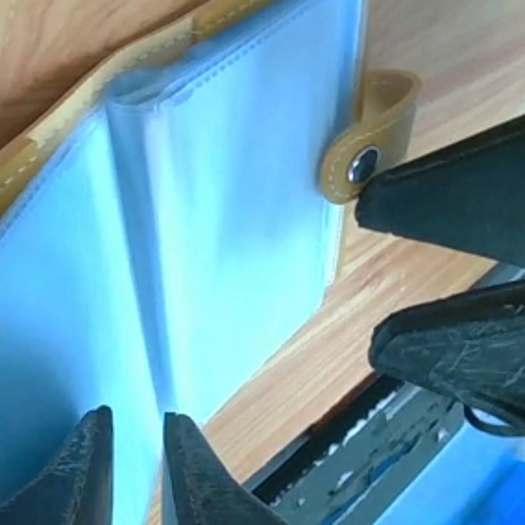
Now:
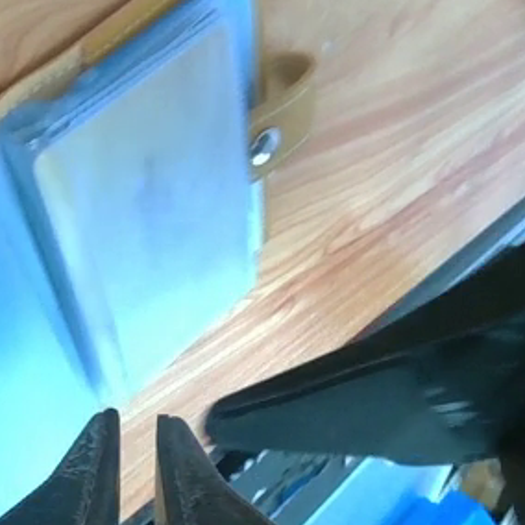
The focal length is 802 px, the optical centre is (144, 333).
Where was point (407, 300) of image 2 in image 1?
[508, 262]
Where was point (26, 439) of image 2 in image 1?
hidden
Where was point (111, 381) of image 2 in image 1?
[175, 392]
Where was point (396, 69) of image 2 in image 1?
[500, 6]
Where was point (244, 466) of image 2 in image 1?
[329, 451]
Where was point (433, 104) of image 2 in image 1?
out of view
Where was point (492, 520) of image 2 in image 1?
out of view
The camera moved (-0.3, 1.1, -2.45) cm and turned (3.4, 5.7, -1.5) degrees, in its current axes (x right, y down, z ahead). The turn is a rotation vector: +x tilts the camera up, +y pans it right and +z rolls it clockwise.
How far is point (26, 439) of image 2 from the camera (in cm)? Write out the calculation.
Same point in image 1: hidden, so can't triangulate
Depth ≈ 17.7 cm
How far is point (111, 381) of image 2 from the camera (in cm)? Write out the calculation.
Same point in image 1: (175, 392)
Lens distortion: small
Without the rotation = (175, 392) rotated by (-3.4, -5.7, 1.5) degrees = (93, 440)
Disparity in y = 440 − 381 = 59 px
Pixels from centre = 440 − 333 = 107 px
Depth = (focal length × move down − pixels from centre × move ahead) / disparity = (802 × 1.1 − 107 × (-2.45)) / 59 = (882.2 − (-262.15)) / 59 = 1144.35 / 59 = 19.4 cm
